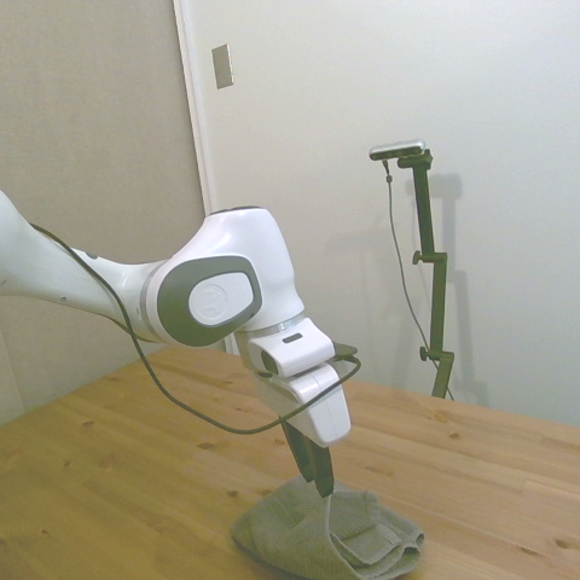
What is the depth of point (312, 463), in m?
0.549
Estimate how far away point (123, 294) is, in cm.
54.1
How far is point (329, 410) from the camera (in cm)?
47.2
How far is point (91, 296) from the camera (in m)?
0.523
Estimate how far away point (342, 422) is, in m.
0.476
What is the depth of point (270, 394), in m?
0.592
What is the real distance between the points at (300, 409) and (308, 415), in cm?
3.1
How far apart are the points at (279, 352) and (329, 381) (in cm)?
5.7
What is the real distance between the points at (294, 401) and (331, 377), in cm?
5.8
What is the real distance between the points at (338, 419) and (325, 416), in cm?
1.5
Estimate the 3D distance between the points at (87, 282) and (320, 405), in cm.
27.8
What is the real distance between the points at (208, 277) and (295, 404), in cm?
17.0
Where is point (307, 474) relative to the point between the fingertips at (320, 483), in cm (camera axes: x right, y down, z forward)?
-1.5, -0.8, 1.0
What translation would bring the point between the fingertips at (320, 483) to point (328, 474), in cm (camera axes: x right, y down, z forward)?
0.4, -2.2, -2.7
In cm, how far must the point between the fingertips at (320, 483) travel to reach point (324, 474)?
3.7
